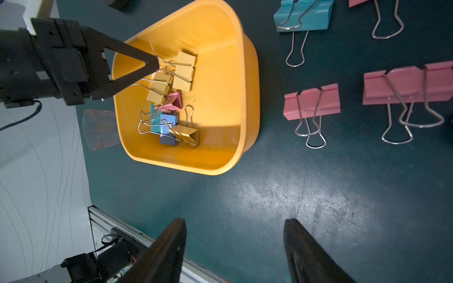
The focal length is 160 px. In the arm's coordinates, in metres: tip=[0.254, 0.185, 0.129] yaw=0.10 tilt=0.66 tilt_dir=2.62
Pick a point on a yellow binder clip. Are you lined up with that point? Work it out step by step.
Yellow binder clip: at (185, 71)
Where the gripper would land, going straight down: (283, 173)
Gap right in the image ≈ -0.152 m
Gap up in the image ≈ 0.133 m
Image right, in the arm's axes = (cos(yaw), sin(yaw)) = (cos(0.10), sin(0.10)) = (0.995, 0.100)
Image up, in the arm's axes = (-sin(yaw), cos(yaw)) = (-0.100, 0.995)
Move = gap right × image right + gap up × image up = -0.152 × (0.995, 0.100) + 0.133 × (-0.100, 0.995) = (-0.165, 0.117) m
New position = tip + move = (0.254, 0.185) + (-0.165, 0.117) = (0.089, 0.302) m
Distance to move = √((-0.165)² + 0.117²) = 0.202 m
Lined up (within 0.02 m)? 0.202 ≥ 0.02, so no
